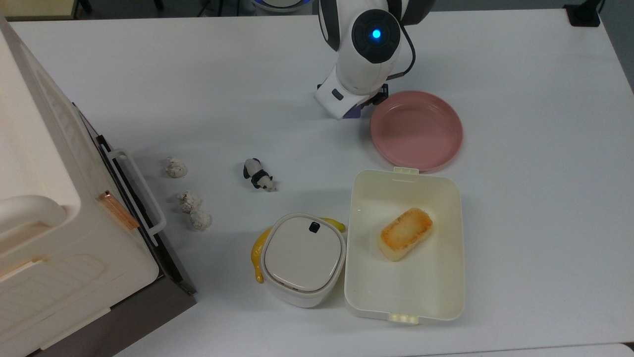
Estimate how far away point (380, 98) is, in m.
0.879
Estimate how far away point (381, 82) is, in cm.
72.2
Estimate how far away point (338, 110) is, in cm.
75.1
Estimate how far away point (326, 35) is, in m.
0.677
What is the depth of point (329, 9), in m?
0.656
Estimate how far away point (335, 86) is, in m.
0.746
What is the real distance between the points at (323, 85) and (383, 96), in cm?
16.6
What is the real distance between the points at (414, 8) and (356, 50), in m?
0.134
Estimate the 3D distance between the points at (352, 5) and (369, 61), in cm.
8.6
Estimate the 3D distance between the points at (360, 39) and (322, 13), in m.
0.097
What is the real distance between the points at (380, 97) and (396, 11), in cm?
22.5
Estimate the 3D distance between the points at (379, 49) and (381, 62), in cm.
2.0
